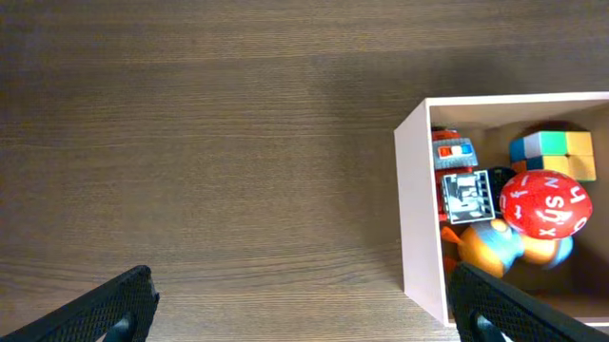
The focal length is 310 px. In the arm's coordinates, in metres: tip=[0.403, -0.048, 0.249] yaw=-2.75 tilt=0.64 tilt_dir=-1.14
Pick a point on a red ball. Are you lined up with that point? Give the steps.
Red ball: pixel (544, 199)
Where the gripper would land if lowered vertically: (311, 242)
Gap right in the image: about 0.199 m
Gap up in the image: about 0.041 m
Image right, in the arm's axes = (cos(yaw), sin(yaw)) = (cos(-2.75), sin(-2.75)) = (-0.924, -0.382)
Image up, in the arm's axes = (-sin(yaw), cos(yaw)) = (0.382, -0.924)
Move = gap right * image right + gap up * image up = 0.199 * (-0.924, -0.382) + 0.041 * (0.382, -0.924) = (-0.168, -0.114) m
Goal = tip + move = (0.403, -0.048) + (-0.168, -0.114) = (0.235, -0.162) m
Distance to move = sqrt((-0.168)^2 + (-0.114)^2) = 0.203 m
Lined up (within 0.02 m)? 0.203 >= 0.02, so no
